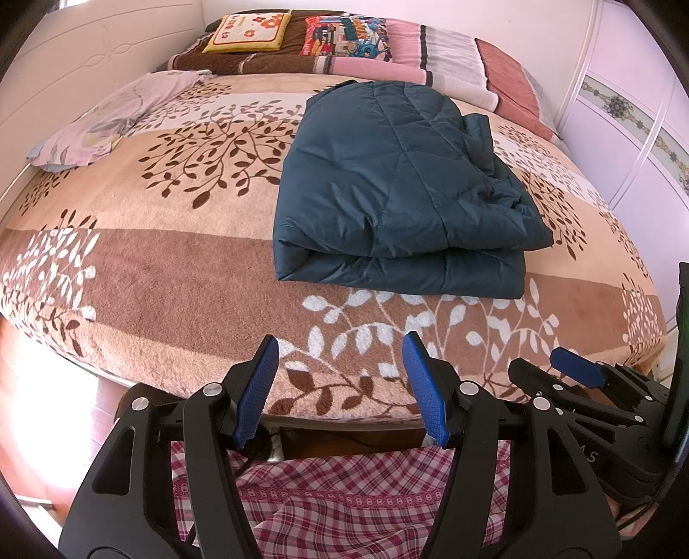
distance from camera to the leaf-patterned blanket seen at (150, 266)?
Answer: 22.6 centimetres
distance camera the spot at pixel (502, 173)
Answer: 25.4 centimetres
Can you estimate how far the leaf-patterned blanket seen at (150, 266) is from the spot at pixel (191, 228)?
Answer: 6.3 centimetres
Tell which is farther away: the spot at pixel (256, 388) or the spot at pixel (191, 228).
Answer: the spot at pixel (191, 228)
is the camera less than 40 centimetres away from the spot at pixel (484, 281)
Yes or no?
Answer: yes
Tell me by how much the spot at pixel (294, 93) is farther from the camera than the spot at pixel (408, 269).
Answer: 34.0 centimetres
